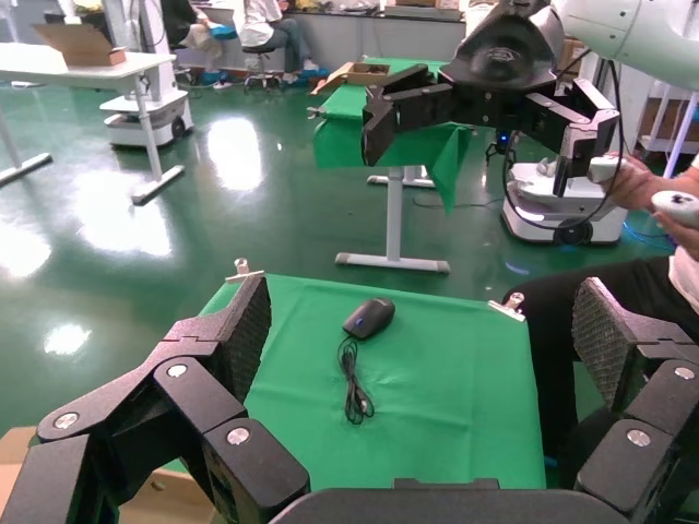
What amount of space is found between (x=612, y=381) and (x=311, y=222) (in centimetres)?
265.3

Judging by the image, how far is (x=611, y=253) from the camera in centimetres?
245.7

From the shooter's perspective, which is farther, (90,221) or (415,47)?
(415,47)

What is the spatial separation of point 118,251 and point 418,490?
2663 mm

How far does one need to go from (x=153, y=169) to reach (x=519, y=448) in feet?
10.133

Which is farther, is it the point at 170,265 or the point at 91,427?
the point at 170,265

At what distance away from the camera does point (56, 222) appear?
2710 millimetres

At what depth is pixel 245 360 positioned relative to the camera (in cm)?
13.6

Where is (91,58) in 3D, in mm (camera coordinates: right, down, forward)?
(-1479, -1176, 2884)

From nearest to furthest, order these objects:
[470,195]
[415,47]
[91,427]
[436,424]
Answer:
1. [91,427]
2. [436,424]
3. [470,195]
4. [415,47]

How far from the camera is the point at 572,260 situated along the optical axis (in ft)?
7.909

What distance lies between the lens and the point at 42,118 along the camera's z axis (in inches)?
164.51

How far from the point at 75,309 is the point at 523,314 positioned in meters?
1.916

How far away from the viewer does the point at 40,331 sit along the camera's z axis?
198.1 centimetres

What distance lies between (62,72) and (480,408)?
3003mm

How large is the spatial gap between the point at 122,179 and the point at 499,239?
7.878ft

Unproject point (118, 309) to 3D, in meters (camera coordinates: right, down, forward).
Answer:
(-0.968, 0.202, 2.094)

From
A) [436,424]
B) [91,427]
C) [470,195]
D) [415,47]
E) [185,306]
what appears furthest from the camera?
[415,47]

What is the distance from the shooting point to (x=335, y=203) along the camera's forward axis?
9.643 feet

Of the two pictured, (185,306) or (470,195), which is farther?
(470,195)

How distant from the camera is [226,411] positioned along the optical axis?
0.095m

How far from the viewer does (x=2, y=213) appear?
9.109ft

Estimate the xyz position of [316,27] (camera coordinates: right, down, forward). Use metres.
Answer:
(-0.343, -2.509, 5.148)
